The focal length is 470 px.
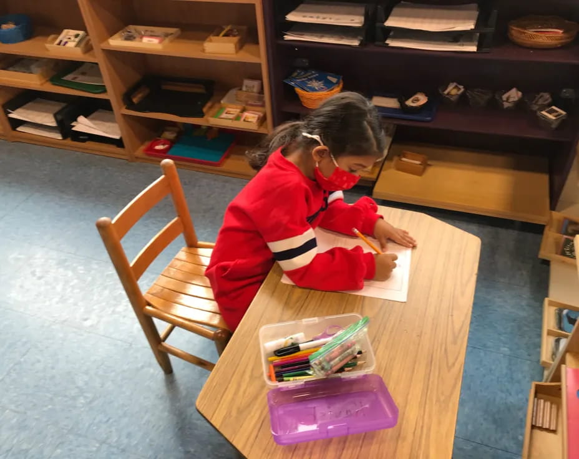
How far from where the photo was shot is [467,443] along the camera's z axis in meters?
1.48

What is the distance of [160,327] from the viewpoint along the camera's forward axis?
188cm

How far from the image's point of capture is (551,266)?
199cm

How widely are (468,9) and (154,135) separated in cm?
188

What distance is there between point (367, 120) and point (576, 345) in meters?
0.77

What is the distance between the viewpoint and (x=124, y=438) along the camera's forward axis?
1543mm

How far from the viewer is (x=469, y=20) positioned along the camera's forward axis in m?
1.82

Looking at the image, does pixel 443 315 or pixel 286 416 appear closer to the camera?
pixel 286 416

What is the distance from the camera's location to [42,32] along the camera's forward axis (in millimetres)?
2775

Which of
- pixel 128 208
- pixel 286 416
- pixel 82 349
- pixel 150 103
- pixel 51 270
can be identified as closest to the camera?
pixel 286 416

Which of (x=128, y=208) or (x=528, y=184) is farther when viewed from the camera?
(x=528, y=184)

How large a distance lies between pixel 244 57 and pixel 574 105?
4.82ft

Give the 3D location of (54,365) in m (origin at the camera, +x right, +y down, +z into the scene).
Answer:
(-0.88, 0.51, 1.77)

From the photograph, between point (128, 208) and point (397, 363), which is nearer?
point (397, 363)

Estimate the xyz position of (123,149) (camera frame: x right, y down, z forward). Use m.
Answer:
(-0.97, -0.47, 2.78)

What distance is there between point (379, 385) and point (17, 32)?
278 cm

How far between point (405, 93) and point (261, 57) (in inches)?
28.7

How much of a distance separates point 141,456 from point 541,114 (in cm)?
201

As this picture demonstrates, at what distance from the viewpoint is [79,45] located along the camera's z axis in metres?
2.50

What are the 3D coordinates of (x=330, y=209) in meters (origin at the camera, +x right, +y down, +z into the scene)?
(0.12, -0.05, 1.32)

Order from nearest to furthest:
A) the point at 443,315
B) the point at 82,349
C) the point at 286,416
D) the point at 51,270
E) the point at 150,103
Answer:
the point at 286,416
the point at 443,315
the point at 82,349
the point at 51,270
the point at 150,103

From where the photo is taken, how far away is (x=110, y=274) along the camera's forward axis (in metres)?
2.12

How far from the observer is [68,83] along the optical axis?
105 inches
